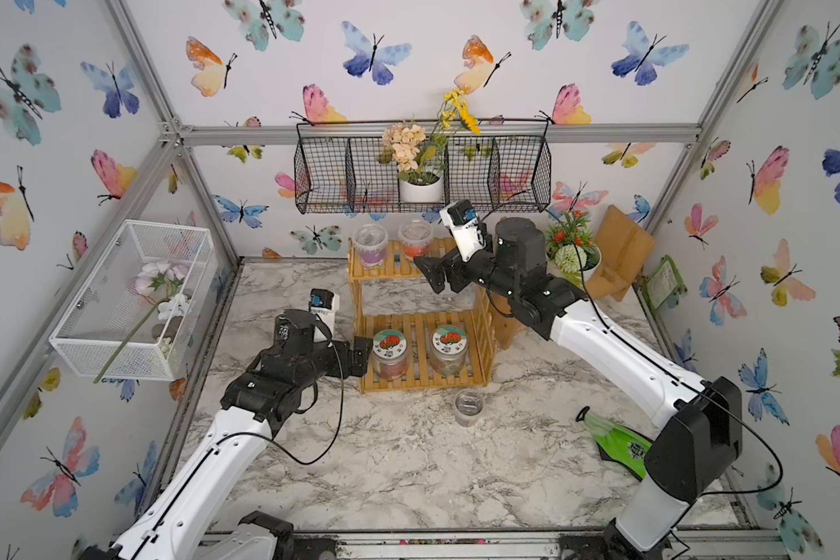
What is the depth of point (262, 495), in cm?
83.4
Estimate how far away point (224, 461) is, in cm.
47.5
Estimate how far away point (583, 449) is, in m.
0.89
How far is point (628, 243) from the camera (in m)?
1.03
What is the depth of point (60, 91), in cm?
68.6
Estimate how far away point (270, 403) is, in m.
0.54
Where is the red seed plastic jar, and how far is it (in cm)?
(414, 237), 80.2 cm
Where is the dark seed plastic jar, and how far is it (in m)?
(469, 404), 0.888 m
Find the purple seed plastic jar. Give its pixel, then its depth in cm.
(371, 240), 79.9 cm
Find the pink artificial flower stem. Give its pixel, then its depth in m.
(161, 280), 0.758 m
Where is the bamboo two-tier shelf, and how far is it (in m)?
(446, 349), 0.919 m
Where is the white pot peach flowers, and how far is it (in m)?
(419, 157), 0.878 m
